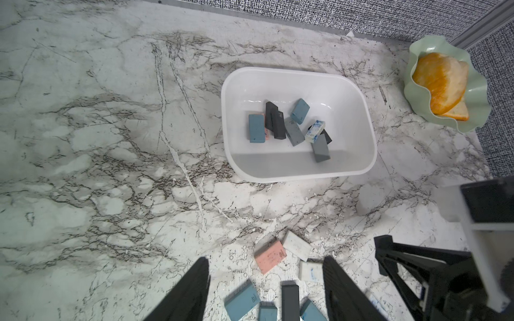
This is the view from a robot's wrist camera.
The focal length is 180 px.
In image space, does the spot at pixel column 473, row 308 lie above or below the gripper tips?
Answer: The spot at pixel column 473, row 308 appears below the gripper tips in the picture.
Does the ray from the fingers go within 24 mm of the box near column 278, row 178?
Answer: No.
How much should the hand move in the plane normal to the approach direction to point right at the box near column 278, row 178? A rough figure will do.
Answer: The in-plane displacement from the gripper axis to the box near column 278, row 178 amounts to 2 cm right and 3 cm down.
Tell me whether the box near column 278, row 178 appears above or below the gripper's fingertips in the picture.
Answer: The box near column 278, row 178 appears above the gripper's fingertips in the picture.
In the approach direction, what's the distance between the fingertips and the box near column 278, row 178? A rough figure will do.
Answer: To be level with the box near column 278, row 178, the gripper must still advance 14 cm.
